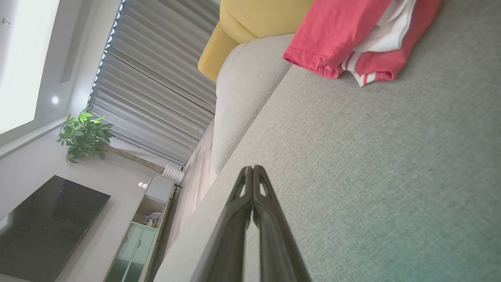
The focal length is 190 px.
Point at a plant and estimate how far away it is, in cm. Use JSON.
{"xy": [84, 135], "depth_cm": 277.4}
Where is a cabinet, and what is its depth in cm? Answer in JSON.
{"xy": [141, 235], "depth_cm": 216.7}
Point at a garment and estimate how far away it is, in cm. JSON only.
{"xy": [352, 35], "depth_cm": 16.5}
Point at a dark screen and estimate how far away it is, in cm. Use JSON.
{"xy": [43, 223], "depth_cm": 188.2}
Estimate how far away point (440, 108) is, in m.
0.120
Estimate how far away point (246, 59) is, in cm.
99.1
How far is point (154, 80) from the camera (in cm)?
335.2
